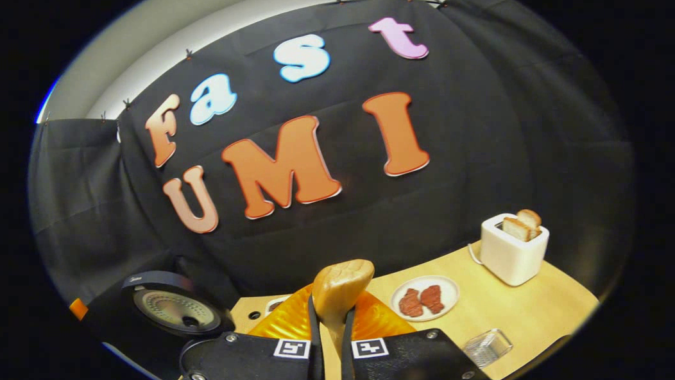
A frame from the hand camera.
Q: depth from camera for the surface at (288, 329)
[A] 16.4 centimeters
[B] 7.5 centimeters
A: B
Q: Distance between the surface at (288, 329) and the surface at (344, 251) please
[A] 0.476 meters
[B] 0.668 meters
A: B
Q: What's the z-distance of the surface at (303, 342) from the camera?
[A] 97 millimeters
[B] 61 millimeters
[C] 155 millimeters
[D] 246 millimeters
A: B
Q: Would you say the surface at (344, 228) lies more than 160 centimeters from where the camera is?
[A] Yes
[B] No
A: B
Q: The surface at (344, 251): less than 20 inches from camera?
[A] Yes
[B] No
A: B
